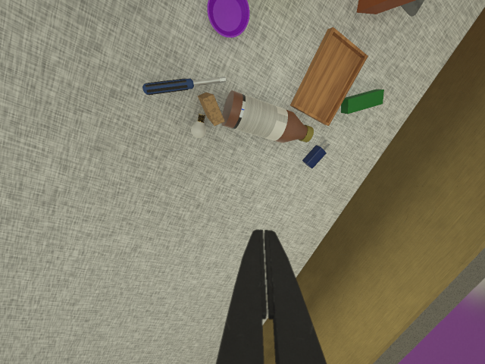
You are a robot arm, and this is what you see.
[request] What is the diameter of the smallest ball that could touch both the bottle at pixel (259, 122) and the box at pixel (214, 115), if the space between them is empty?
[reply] 1 centimeter
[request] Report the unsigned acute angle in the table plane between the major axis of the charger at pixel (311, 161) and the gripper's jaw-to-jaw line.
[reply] 50°
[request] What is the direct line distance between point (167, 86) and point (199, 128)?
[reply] 8 centimeters
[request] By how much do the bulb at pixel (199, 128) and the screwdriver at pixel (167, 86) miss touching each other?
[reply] 4 centimeters
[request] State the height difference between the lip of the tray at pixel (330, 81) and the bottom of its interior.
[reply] 1 centimeter
